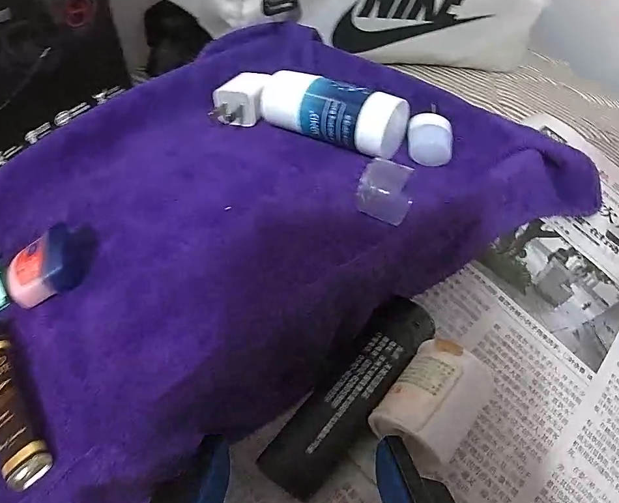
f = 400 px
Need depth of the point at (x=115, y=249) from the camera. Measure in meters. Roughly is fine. 0.18 meters
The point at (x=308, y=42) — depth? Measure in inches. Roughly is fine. 10 inches
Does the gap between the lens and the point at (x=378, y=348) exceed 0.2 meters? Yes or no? no
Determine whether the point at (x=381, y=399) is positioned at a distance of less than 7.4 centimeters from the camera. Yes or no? no
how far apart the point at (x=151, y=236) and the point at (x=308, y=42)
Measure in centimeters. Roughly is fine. 18 centimeters
